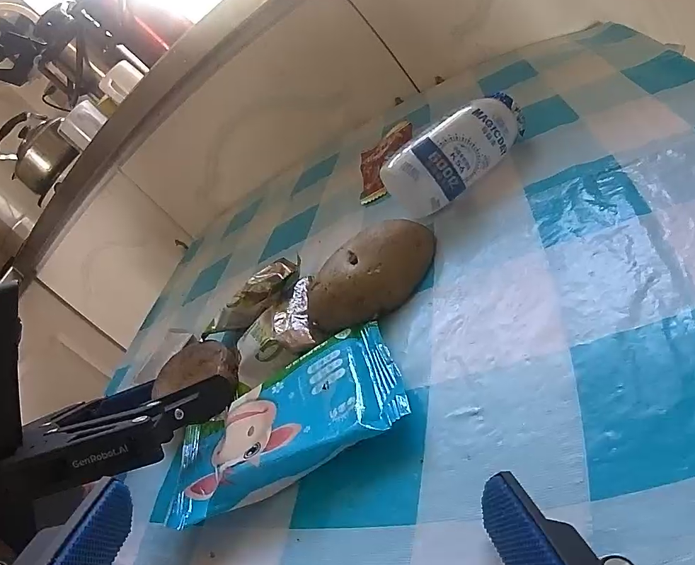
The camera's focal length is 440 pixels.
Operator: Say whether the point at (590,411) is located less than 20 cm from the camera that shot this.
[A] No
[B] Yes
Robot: [B] Yes
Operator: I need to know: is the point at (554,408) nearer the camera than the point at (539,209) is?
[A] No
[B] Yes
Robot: [B] Yes
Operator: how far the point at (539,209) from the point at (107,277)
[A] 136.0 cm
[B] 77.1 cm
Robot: [B] 77.1 cm
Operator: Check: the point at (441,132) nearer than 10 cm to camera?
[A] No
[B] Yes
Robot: [A] No
